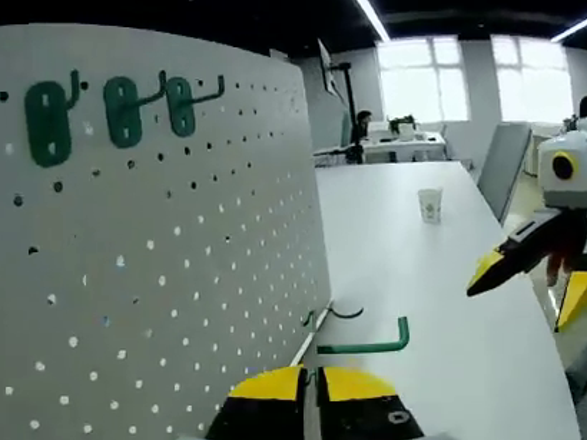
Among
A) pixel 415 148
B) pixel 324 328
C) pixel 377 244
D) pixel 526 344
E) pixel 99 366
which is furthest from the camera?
pixel 415 148

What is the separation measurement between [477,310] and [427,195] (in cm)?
43.2

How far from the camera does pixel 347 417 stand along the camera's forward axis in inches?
2.59

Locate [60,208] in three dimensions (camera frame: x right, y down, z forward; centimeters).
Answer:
(-12.0, -0.6, 12.2)

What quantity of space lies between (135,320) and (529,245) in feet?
1.04

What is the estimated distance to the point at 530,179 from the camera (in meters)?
3.94

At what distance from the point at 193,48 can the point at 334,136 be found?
203.82 inches

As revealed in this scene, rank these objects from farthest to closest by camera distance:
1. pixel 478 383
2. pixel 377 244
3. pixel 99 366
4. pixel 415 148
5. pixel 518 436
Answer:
pixel 415 148 > pixel 377 244 > pixel 478 383 > pixel 518 436 > pixel 99 366

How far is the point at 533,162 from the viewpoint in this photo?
4.01 metres

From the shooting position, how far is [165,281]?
18.9 cm

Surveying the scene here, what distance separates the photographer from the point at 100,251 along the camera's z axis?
145 millimetres

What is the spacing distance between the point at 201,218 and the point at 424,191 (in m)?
0.72

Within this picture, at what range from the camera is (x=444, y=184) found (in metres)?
1.15

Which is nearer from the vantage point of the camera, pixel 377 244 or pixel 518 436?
pixel 518 436

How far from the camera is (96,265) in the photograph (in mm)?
142

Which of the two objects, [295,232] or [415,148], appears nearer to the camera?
[295,232]

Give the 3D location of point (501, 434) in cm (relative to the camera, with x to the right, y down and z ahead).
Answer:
(20.3, 21.3, 18.8)

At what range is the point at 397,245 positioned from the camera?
67.2 cm

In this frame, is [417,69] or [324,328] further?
[417,69]

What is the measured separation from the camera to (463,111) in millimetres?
4810

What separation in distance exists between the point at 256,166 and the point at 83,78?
190 mm

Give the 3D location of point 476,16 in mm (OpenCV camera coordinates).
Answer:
(2802, -3222, 3298)

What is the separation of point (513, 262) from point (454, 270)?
32.6 centimetres
